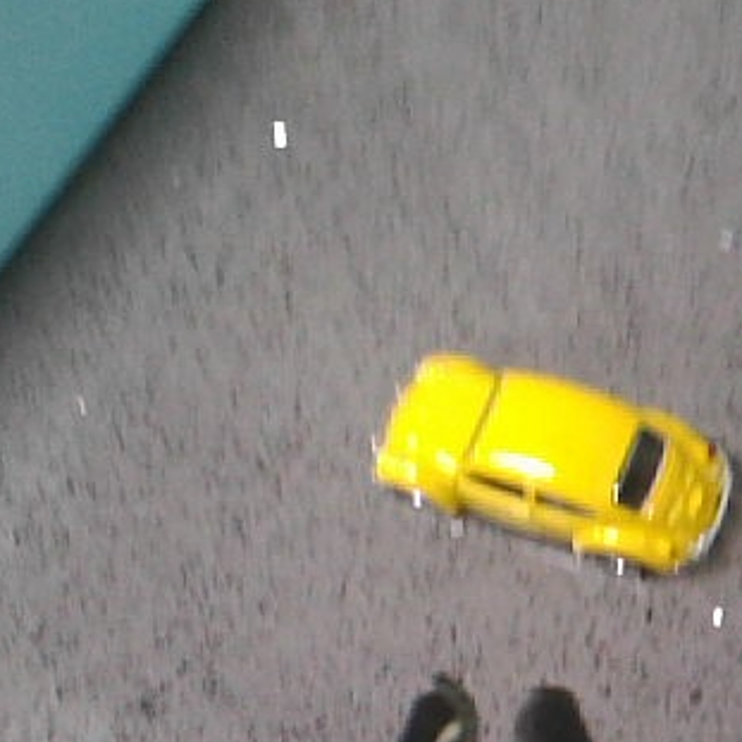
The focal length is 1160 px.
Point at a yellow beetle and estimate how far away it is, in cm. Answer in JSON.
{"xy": [547, 456], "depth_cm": 33.3}
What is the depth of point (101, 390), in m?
0.42
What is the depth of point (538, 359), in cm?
38.9
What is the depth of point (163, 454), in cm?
40.4
